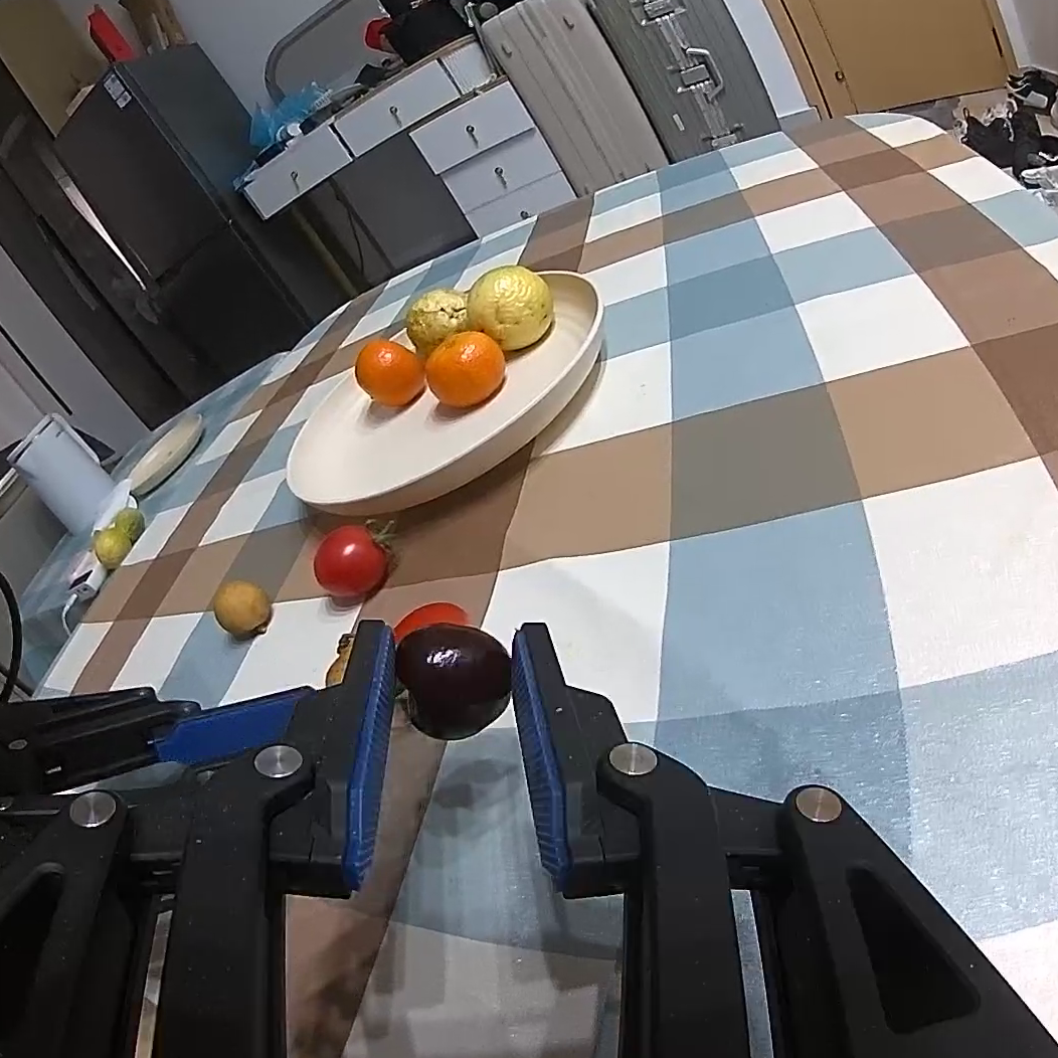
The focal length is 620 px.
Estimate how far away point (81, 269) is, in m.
2.361
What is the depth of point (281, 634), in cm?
27.8
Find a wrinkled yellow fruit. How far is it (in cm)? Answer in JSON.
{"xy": [434, 313], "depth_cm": 36.3}
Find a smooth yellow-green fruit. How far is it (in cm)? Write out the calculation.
Pixel: (508, 304)
Opposite edges: (475, 283), (547, 329)
Size in pixels = √((547 - 475)² + (329 - 283)²) = 85 px
Real size ≈ 4.8 cm
Distance = focal length × real size / size in pixels = 620 × 4.8 / 85 = 35.0 cm
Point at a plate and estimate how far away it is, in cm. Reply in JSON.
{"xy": [362, 458], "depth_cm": 36.1}
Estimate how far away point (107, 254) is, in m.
2.277
